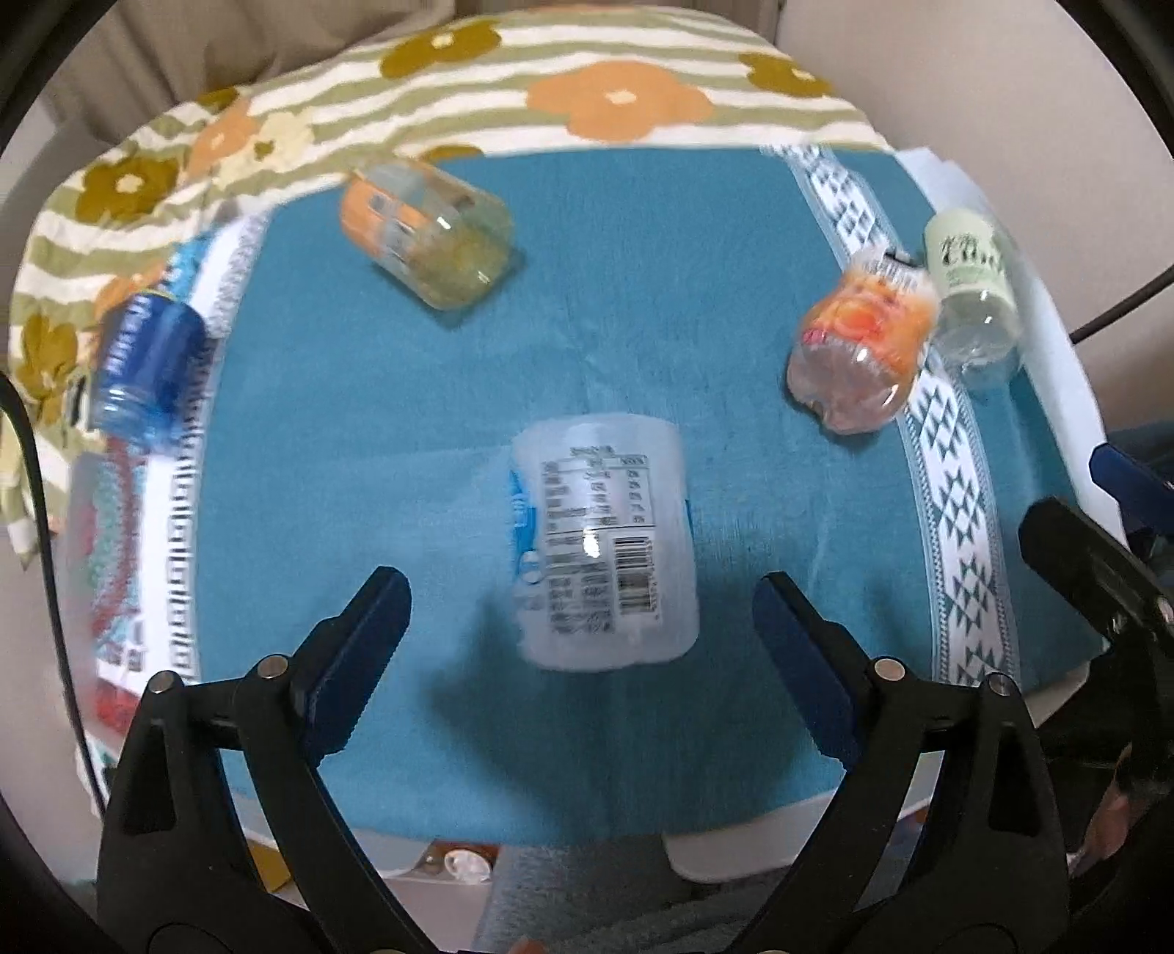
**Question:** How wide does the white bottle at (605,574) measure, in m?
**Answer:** 0.054 m

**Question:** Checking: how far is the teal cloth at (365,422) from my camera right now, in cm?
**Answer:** 19.8 cm

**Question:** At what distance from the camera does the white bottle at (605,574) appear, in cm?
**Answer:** 11.9 cm

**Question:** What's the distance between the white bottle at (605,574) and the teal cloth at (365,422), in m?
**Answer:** 0.144 m

